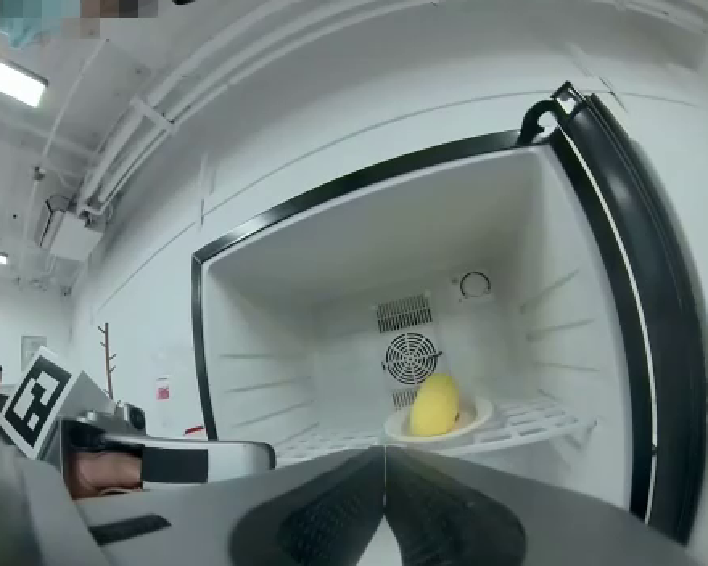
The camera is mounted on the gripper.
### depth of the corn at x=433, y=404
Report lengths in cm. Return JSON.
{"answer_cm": 21.5}

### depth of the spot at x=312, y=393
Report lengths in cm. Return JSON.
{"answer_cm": 38.2}

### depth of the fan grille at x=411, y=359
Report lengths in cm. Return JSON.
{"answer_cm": 35.0}

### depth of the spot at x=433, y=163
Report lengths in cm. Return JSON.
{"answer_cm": 19.2}

